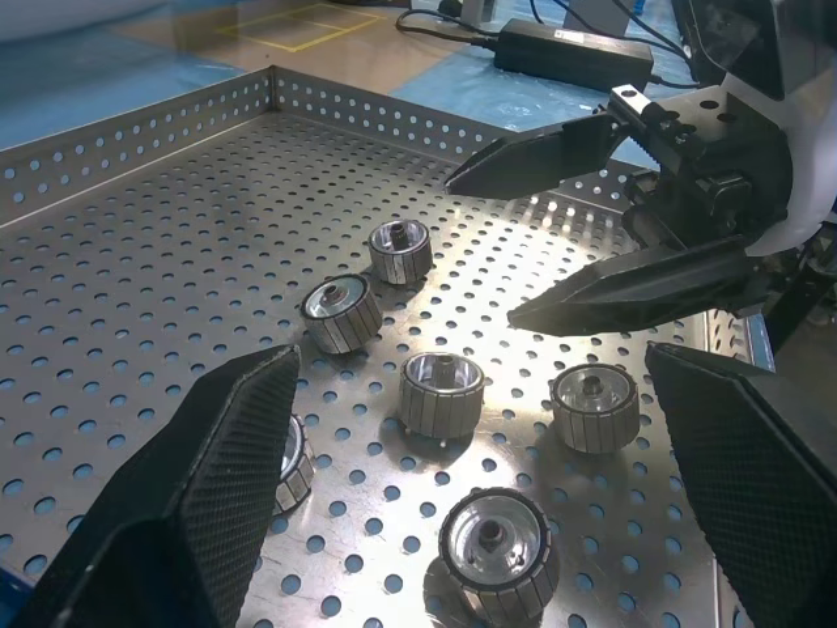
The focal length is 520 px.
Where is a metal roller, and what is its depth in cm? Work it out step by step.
Pixel: (341, 314)
Endpoints: (310, 330), (373, 298)
Apparent span = sqrt((373 - 310)^2 + (330 - 298)^2) = 71 px
Physical span: about 3.2 cm
Distance = focal length * physical span / apparent span = 520 * 3.2 / 71 = 23.4 cm
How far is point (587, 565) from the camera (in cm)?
18.0
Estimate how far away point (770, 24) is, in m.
0.14
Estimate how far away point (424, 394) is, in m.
0.20
